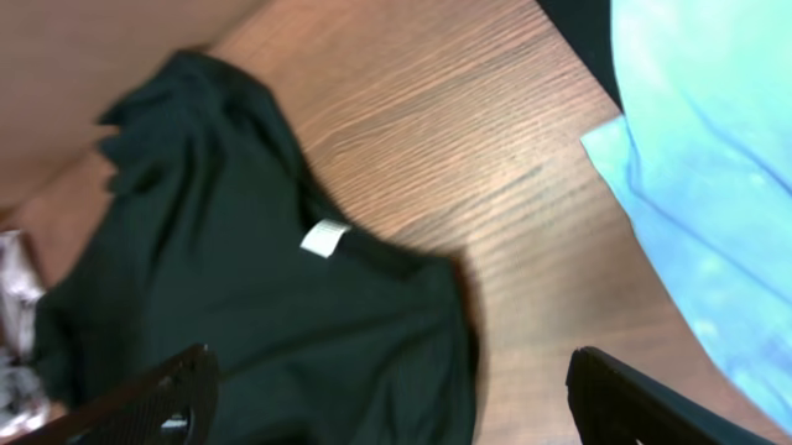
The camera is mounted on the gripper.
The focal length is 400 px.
From the dark fabric at (334, 333), is the gripper toward the right or left edge of the image?
[1] left
[2] right

2

Which sideways direction should the gripper take to line up with the small white neck label at (319, 241)?
[1] left
[2] right

1

In the displayed image, does the dark fabric at (334, 333) lie down or up relative to the small white neck label at (319, 241)?
[1] up
[2] down

2

